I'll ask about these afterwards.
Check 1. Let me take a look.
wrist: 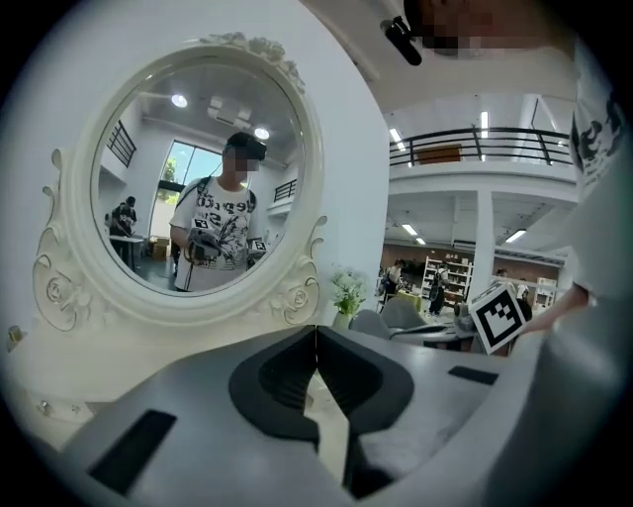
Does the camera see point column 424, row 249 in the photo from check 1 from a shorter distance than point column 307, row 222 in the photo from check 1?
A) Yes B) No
B
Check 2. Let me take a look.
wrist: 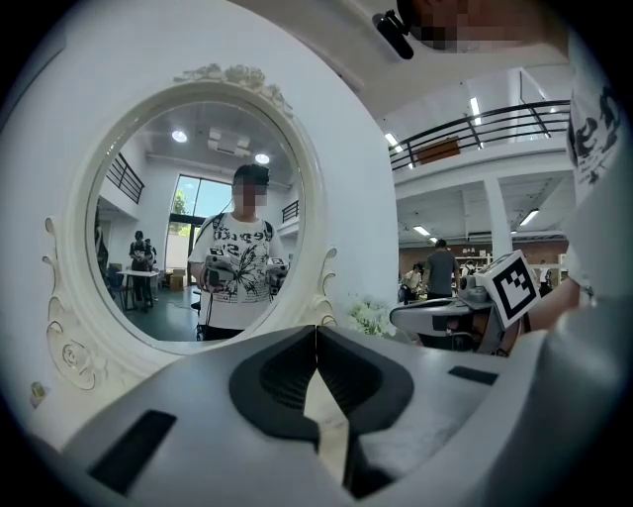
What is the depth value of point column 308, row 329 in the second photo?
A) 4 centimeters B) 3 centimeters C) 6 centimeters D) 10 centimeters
D
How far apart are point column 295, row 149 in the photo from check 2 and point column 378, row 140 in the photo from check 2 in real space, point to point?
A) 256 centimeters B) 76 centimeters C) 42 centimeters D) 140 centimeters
B
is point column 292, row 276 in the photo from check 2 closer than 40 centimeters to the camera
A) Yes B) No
A
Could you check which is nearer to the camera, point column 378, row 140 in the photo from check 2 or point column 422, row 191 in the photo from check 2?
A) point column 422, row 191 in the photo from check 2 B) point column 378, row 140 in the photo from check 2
B
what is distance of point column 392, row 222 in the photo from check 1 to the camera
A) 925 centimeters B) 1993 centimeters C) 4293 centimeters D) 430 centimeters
D
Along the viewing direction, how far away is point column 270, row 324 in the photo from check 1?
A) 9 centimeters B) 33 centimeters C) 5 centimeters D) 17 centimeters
B
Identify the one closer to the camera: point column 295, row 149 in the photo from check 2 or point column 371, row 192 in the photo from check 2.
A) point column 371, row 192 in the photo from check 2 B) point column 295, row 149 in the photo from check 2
B
